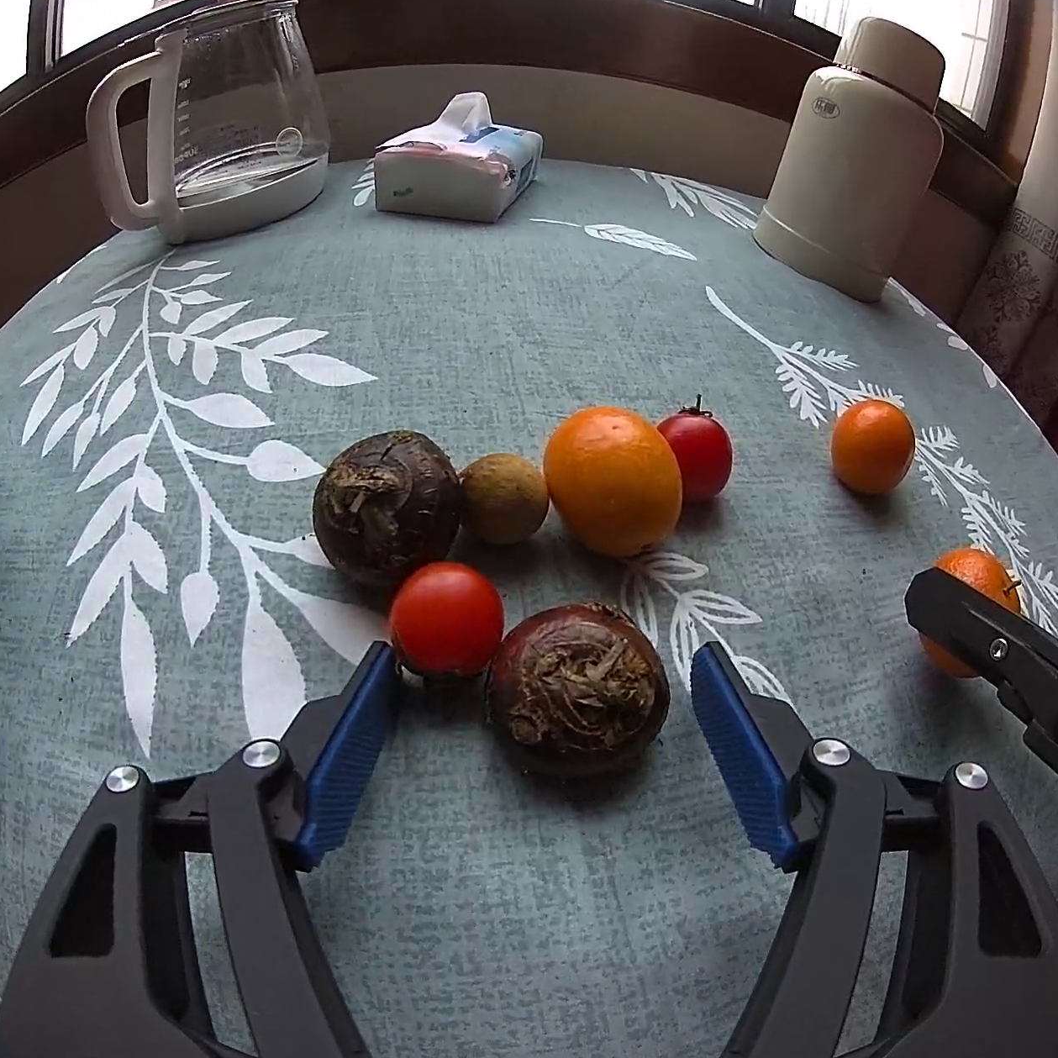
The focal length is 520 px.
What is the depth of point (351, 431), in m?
0.169
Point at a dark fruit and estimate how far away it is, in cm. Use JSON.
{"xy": [386, 502], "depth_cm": 12.1}
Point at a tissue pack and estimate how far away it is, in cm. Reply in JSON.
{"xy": [456, 167], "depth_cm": 27.5}
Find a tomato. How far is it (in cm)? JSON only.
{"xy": [447, 615], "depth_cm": 10.9}
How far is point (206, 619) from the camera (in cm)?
11.9
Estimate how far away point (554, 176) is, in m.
0.387
